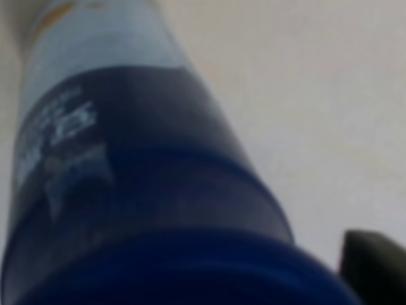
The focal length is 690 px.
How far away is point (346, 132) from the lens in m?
0.278

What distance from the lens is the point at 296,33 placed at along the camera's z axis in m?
0.258

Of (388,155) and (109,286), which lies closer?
(109,286)

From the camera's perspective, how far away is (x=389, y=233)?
30.1 cm

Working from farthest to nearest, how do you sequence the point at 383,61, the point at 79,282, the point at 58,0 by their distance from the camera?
the point at 383,61 > the point at 58,0 > the point at 79,282

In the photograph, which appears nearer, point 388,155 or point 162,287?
point 162,287

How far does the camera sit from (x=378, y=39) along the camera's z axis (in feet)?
0.871

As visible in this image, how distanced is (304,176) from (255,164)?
0.84 inches

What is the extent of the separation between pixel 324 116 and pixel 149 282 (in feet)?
0.662

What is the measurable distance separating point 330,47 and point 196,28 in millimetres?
52

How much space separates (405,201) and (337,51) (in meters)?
0.074

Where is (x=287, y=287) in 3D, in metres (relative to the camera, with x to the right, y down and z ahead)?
(0.010, 0.016, 0.085)

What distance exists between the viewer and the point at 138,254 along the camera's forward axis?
8.0 cm

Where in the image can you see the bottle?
[110, 174]

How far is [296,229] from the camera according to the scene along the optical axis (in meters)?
0.291

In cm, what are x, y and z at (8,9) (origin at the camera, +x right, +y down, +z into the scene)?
(-6.6, -4.8, 23.1)

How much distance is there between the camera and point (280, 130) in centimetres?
27.2

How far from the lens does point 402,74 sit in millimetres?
274
